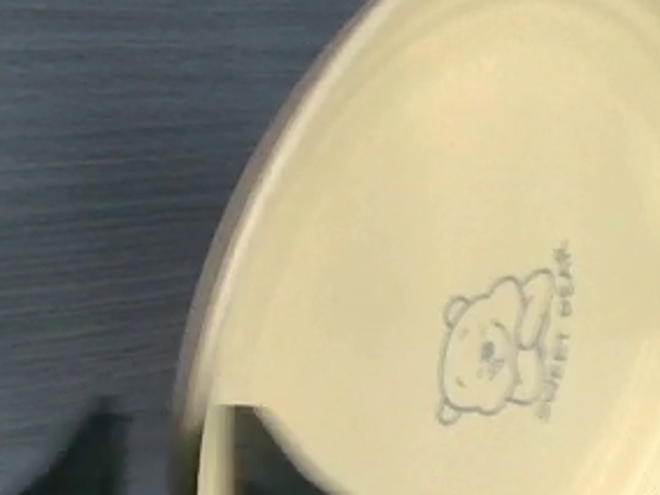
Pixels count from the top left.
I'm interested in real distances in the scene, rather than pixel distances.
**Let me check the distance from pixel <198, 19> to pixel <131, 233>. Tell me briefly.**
9.3 cm

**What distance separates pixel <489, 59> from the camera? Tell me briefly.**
About 19.3 cm from the camera.

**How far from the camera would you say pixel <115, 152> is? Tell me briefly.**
It's about 34.2 cm away.

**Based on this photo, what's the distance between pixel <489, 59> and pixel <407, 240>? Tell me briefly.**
I get 4.0 cm.

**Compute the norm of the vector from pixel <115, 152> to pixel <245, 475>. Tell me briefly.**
Just about 25.5 cm.

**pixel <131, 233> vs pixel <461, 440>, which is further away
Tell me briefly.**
Pixel <131, 233>, I'd say.

